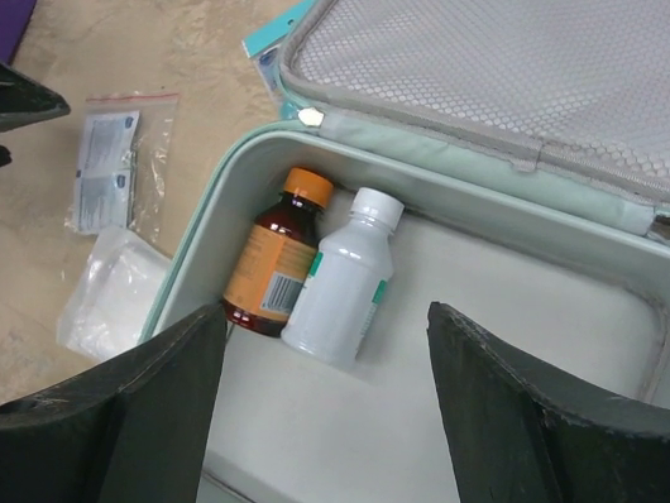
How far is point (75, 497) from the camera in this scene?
0.063 meters

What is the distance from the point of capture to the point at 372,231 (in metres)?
0.280

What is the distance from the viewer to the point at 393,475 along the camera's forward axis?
0.931ft

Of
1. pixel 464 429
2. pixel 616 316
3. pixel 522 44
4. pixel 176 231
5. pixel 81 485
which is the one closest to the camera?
pixel 81 485

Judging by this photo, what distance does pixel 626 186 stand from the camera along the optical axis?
202 millimetres

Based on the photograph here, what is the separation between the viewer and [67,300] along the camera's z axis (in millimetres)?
382

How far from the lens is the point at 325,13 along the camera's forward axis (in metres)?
0.290

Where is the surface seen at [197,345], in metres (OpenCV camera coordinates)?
(-0.033, 0.023, 0.118)

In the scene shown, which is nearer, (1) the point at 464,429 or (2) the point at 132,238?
(1) the point at 464,429

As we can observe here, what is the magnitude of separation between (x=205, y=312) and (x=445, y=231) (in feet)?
0.649

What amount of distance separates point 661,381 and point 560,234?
0.307 feet

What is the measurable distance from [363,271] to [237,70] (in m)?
0.202

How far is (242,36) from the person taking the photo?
0.379 metres

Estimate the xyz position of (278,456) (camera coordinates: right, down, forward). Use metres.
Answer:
(-0.035, 0.127, 0.305)

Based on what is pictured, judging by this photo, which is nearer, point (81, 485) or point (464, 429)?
point (81, 485)

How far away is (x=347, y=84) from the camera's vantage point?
0.833 ft

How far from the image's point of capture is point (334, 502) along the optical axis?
0.290m

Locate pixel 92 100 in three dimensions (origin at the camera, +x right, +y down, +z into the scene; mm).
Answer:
(-202, -126, 410)

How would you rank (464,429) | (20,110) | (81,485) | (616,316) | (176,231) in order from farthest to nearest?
(176,231) > (20,110) > (616,316) > (464,429) > (81,485)

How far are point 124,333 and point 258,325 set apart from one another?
12.0cm

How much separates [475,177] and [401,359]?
120mm
